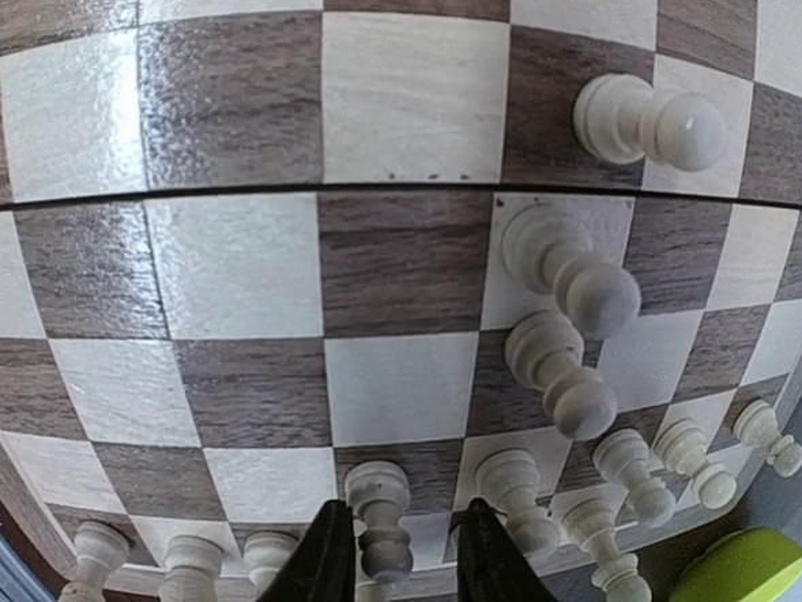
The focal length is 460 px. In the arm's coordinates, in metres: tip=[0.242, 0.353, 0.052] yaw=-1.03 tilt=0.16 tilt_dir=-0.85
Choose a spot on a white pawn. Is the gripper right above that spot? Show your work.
White pawn: pixel (627, 121)
Going straight down, the gripper lands at: (406, 519)
Offset right in the image ≈ 0.036 m
Offset up in the image ≈ 0.081 m
Image right, in the arm's axes = (cos(yaw), sin(yaw)) = (cos(-1.03), sin(-1.03)) = (0.515, -0.857)
Image up, in the arm's axes = (-sin(yaw), cos(yaw)) = (0.857, 0.515)
Move = offset right × image right + offset up × image up = 0.036 × (0.515, -0.857) + 0.081 × (0.857, 0.515) = (0.088, 0.011) m
Goal = tip + move = (0.242, 0.353) + (0.088, 0.011) = (0.330, 0.364) m
Length of the move = √(0.088² + 0.011²) = 0.089 m
Lined up (within 0.02 m)? 0.089 ≥ 0.02, so no
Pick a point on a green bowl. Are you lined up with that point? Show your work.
Green bowl: pixel (753, 564)
Going straight down, the gripper lands at: (406, 519)
Offset right in the image ≈ 0.208 m
Offset up in the image ≈ -0.149 m
Image right, in the arm's axes = (cos(yaw), sin(yaw)) = (cos(-1.03), sin(-1.03)) = (0.515, -0.857)
Image up, in the arm's axes = (-sin(yaw), cos(yaw)) = (0.857, 0.515)
Move = offset right × image right + offset up × image up = 0.208 × (0.515, -0.857) + (-0.149) × (0.857, 0.515) = (-0.021, -0.255) m
Goal = tip + move = (0.242, 0.353) + (-0.021, -0.255) = (0.221, 0.098) m
Length of the move = √((-0.021)² + (-0.255)²) = 0.256 m
Lined up (within 0.02 m)? 0.256 ≥ 0.02, so no
